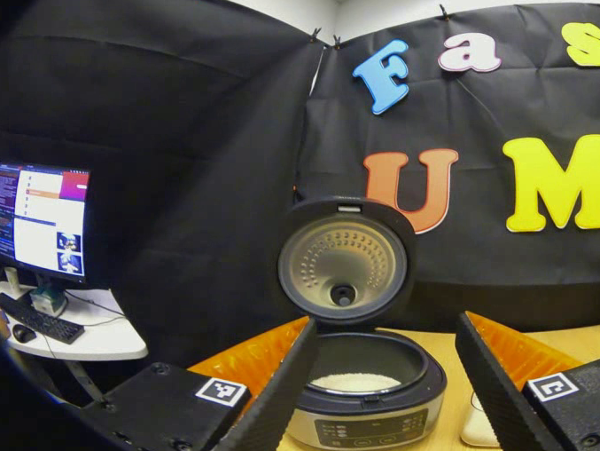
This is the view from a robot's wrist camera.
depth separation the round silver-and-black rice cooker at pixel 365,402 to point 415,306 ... 0.503m.
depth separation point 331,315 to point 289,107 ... 0.574m.
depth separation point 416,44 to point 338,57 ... 0.258m.
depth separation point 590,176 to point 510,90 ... 0.151m.
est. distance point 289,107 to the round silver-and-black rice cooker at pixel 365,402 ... 1.083m.
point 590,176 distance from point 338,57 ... 1.130m.
